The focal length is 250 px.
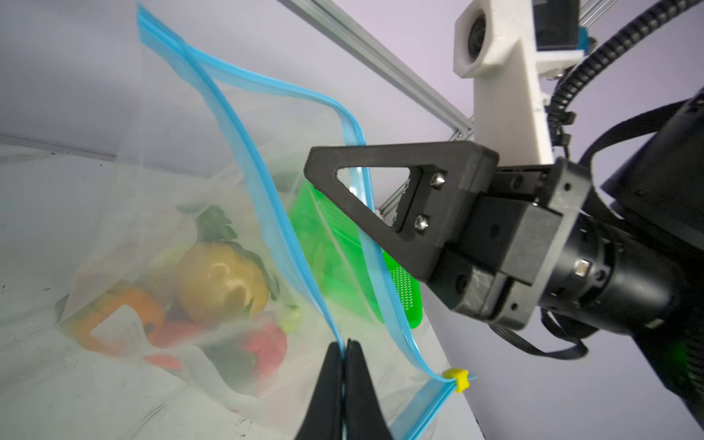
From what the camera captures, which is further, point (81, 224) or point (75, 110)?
point (75, 110)

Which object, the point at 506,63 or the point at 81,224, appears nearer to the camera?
the point at 506,63

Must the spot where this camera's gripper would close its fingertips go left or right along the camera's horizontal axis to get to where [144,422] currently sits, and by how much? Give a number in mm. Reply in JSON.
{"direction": "left", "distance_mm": 243}

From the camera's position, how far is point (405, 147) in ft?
0.389

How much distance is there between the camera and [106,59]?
14.34 inches

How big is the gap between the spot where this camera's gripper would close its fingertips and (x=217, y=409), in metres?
0.367

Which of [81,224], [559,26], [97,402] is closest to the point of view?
[559,26]

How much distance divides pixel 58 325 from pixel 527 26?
506mm

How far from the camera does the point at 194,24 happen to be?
0.368 m

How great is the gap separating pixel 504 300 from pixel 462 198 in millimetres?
43

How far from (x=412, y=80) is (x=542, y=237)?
53.2 cm

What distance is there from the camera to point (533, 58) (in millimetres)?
113

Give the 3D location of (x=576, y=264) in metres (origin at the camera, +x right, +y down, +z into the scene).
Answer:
(0.112, 0.022, 0.121)

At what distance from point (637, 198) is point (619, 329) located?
0.069 meters

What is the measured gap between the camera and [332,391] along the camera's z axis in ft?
0.229

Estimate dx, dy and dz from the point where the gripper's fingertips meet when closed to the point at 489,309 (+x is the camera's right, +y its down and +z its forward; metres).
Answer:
(0.058, -0.016, 0.005)

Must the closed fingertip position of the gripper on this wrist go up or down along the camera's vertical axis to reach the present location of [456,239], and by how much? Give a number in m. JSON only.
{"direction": "up", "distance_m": 0.041}

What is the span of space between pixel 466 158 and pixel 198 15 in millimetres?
444

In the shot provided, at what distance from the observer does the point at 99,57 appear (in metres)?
0.360

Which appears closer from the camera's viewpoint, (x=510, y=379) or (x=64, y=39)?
(x=64, y=39)

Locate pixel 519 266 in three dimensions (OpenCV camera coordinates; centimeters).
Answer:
(6.6, 1.8, 9.4)

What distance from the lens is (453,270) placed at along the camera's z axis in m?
0.108

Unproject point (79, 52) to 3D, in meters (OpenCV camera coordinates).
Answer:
(-0.376, -0.218, 0.349)

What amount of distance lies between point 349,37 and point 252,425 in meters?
0.590

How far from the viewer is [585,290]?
0.126 metres

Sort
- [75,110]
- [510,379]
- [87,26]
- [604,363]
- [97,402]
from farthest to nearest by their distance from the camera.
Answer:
[510,379] → [604,363] → [75,110] → [87,26] → [97,402]

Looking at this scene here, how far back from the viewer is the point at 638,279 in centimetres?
12.5
